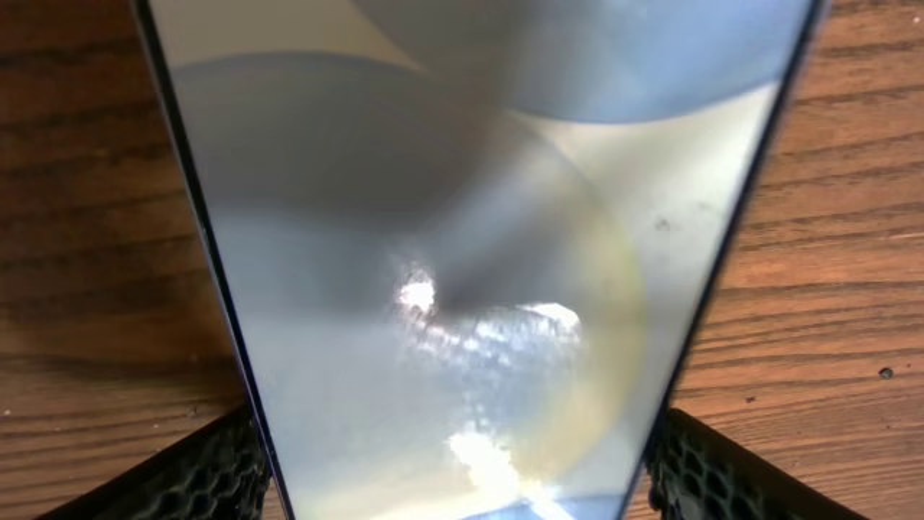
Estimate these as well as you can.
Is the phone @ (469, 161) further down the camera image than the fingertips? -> No.
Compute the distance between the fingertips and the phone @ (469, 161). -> It measures 5.6 cm.
